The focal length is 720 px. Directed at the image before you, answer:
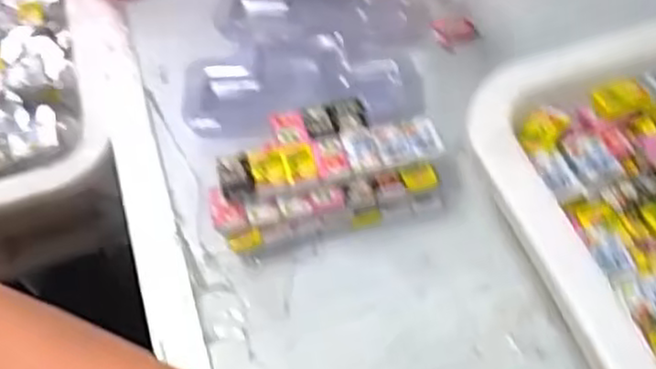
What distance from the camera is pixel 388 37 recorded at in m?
0.473

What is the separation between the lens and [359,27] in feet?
1.555

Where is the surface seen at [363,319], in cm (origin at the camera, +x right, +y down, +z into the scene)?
(1.8, 6.8, 36.4)

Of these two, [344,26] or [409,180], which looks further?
[344,26]

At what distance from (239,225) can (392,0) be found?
21.0 cm

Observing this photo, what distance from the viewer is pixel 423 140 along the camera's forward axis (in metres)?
0.381

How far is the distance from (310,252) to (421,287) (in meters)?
0.062

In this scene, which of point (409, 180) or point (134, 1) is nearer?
point (409, 180)

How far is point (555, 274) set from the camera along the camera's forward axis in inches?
11.92

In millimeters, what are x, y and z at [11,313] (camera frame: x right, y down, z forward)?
(-130, 53, 298)

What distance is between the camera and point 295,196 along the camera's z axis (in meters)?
0.374

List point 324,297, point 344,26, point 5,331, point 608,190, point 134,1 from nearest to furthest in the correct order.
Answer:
point 5,331
point 608,190
point 324,297
point 344,26
point 134,1

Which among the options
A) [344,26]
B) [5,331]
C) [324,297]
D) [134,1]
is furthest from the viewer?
[134,1]

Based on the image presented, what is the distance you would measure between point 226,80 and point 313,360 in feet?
0.620

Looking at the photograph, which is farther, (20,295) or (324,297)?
(324,297)

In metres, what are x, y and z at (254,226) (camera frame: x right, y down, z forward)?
(-0.038, 0.022, 0.371)

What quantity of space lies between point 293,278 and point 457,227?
92 millimetres

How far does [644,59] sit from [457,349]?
0.176m

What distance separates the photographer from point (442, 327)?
14.18 inches

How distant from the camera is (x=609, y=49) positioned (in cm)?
36.8

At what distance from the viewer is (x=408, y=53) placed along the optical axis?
0.465 m

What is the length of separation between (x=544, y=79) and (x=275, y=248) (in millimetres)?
165

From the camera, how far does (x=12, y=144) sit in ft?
1.675
